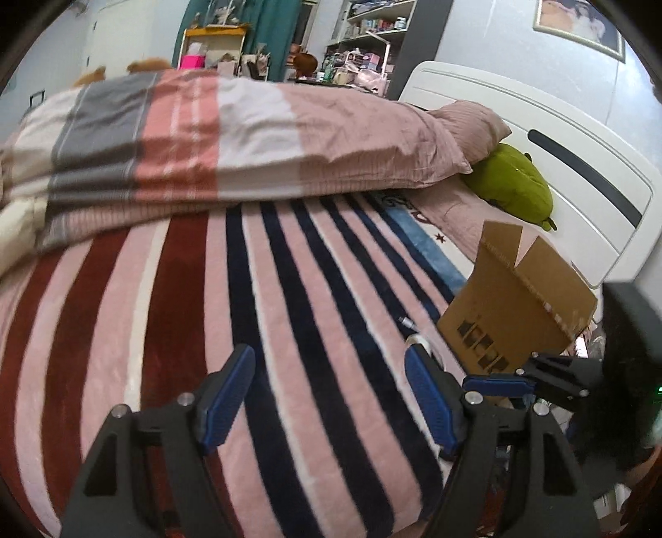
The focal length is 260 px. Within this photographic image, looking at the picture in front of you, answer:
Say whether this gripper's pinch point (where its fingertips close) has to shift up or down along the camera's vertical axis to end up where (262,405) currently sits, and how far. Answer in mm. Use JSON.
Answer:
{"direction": "down", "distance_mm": 85}

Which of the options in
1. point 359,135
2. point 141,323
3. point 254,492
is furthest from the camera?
point 359,135

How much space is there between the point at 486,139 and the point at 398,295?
1.875 ft

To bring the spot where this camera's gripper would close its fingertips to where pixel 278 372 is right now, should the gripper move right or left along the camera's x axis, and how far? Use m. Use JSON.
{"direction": "left", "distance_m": 0.053}

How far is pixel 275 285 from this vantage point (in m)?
0.336

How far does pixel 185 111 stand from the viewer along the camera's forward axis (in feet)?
1.178

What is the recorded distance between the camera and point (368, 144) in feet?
1.596

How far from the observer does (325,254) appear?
0.418m

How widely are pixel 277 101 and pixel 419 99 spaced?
1.064 metres

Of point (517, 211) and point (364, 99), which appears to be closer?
point (364, 99)

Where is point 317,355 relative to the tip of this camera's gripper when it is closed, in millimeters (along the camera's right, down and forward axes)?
(-14, 49, 145)

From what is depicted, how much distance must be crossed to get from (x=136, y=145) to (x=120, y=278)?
9.40 inches

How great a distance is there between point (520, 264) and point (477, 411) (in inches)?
14.87

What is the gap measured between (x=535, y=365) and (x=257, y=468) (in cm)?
23.5

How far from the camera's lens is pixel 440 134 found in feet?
1.681

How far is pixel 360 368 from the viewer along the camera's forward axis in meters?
0.276

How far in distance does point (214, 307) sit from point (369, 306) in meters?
0.206

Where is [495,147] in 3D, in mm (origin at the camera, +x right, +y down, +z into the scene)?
(518, -415, 589)

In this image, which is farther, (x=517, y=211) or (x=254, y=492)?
(x=517, y=211)

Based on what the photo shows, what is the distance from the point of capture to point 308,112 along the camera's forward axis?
46.3 cm

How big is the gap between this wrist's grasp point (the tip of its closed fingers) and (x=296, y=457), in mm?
139

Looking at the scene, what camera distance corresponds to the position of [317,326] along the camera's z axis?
305 mm

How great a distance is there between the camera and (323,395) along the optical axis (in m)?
0.242

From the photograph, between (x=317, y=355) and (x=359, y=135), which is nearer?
(x=317, y=355)

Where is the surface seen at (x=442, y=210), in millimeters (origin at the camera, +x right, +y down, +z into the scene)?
(288, -179, 586)

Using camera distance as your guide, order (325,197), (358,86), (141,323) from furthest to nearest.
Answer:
(358,86), (325,197), (141,323)

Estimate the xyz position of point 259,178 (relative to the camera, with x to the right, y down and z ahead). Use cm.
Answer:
(-13.0, -18.7, 43.0)
